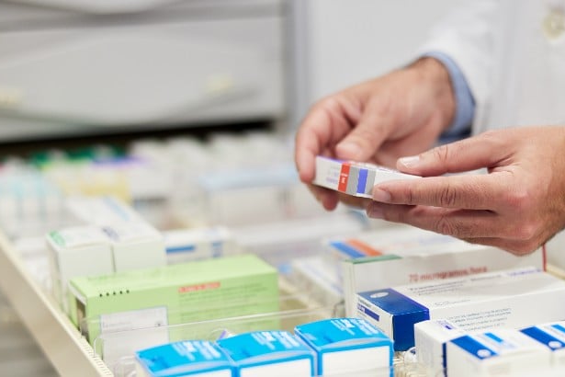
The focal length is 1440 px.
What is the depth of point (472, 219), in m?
0.876
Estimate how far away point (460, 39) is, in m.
1.192
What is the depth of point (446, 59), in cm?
116.4
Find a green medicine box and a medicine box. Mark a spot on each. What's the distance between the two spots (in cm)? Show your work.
Green medicine box: pixel (175, 297), depth ≈ 91.7 cm
Medicine box: pixel (468, 302), depth ≈ 86.3 cm
Gap in the image plane ≈ 18.3 cm
Depth gap = 91.7 − 86.3 = 5.4 cm
Distance = √(gap in the image plane² + depth gap²) = √(18.3² + 5.4²) = 19.1 cm
